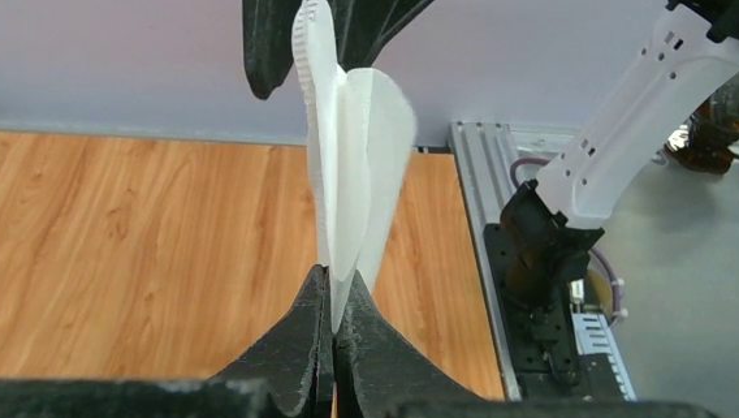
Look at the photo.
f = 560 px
depth at pixel 465,33 - 76 cm
pixel 48,37 z distance from camera - 73 cm
viewer distance to pixel 307,250 - 66 cm
range to pixel 190,197 - 70 cm
depth at pixel 729,249 - 74 cm
pixel 201,184 z distance from camera - 72 cm
pixel 21,50 range from camera - 74 cm
